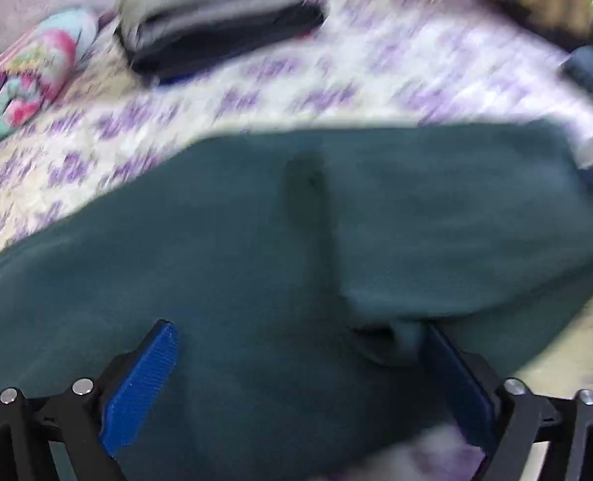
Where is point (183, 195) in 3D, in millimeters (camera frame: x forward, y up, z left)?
(135, 21, 53)

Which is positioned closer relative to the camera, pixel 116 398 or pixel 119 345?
pixel 116 398

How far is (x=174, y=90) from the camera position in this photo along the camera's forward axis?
268mm

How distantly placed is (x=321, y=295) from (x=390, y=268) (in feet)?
0.095

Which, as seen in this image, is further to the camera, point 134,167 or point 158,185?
point 134,167

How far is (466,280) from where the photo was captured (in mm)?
108

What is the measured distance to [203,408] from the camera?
91 millimetres

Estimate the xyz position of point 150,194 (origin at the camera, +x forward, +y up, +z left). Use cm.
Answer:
(13.5, 2.2, 7.1)

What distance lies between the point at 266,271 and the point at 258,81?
216mm

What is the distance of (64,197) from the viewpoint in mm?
177

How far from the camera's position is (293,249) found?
0.126m

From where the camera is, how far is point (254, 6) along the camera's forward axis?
10.43 inches

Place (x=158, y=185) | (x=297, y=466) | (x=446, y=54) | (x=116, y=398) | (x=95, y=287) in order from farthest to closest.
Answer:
(x=446, y=54), (x=158, y=185), (x=95, y=287), (x=297, y=466), (x=116, y=398)

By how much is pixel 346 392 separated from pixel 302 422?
0.060 feet

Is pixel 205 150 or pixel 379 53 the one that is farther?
pixel 379 53

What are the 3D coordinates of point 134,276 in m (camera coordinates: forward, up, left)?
(0.116, -0.015, 0.069)

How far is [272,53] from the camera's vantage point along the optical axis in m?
0.300

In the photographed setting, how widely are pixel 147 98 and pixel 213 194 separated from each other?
0.213m

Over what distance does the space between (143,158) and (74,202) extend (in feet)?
0.207

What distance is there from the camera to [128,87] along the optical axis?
28.9cm

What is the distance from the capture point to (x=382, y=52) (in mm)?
290

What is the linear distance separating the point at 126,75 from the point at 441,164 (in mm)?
402

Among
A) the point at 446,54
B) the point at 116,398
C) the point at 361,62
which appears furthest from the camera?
the point at 446,54
